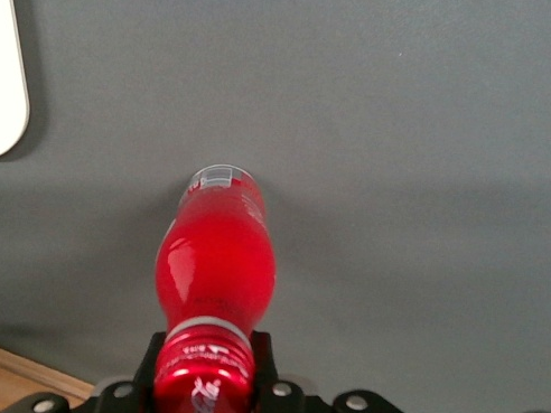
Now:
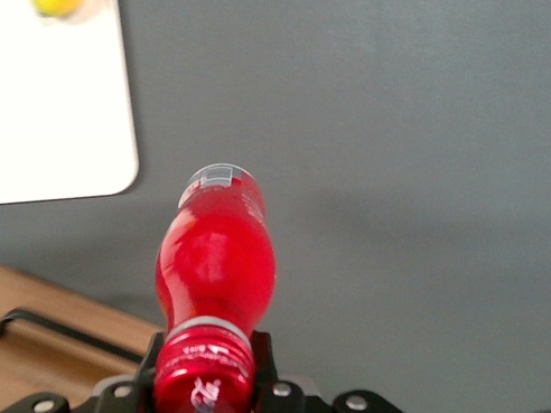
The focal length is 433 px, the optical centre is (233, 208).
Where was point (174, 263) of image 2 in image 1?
moved
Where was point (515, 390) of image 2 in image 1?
out of view
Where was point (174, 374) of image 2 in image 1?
moved
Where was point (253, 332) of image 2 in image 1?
on the gripper
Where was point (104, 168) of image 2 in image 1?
out of view
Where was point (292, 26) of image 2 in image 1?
out of view
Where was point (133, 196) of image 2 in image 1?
[23, 166]
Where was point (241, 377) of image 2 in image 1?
moved
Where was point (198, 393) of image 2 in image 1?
moved
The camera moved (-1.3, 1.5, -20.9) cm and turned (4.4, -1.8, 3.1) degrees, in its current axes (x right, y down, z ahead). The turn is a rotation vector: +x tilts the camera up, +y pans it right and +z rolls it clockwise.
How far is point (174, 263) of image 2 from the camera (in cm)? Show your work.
Same point in image 1: it moved, so can't triangulate
Depth ~ 16.5 cm
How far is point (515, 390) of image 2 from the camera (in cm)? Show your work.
Same point in image 1: out of view, so can't triangulate
Depth ~ 54.7 cm
